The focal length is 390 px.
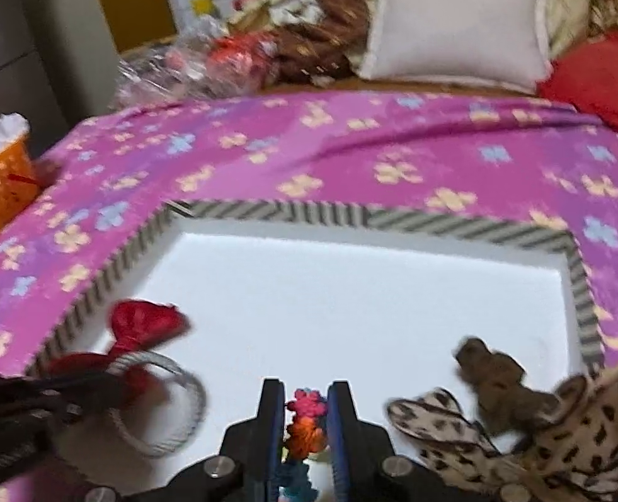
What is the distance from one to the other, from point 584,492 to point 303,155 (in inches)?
15.23

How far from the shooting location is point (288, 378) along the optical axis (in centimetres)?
20.9

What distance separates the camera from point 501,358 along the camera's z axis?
0.531 feet

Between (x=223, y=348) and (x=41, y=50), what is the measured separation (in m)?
1.88

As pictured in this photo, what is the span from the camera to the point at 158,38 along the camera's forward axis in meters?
1.15

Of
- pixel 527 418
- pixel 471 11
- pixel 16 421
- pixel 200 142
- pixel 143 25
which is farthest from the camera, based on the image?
pixel 143 25

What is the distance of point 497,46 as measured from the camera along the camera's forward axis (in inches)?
24.81

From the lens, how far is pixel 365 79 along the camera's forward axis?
2.538ft

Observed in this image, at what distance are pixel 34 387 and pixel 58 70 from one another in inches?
73.94

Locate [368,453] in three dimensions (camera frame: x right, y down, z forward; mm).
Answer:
(14, 47, 80)

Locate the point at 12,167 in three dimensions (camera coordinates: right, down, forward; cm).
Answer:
(-49.4, -15.6, 49.7)

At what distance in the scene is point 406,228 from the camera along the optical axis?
26.2cm

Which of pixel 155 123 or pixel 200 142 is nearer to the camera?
pixel 200 142

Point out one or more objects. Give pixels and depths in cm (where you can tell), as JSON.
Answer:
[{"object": "colourful bead bracelet", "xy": [305, 429]}, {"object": "leopard bow", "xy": [537, 441], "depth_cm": 10.2}]

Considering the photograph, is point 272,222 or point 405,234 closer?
point 405,234

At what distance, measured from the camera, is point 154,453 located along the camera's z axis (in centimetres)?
18.1

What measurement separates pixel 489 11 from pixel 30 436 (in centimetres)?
93.7

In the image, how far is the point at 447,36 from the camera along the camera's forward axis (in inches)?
26.39
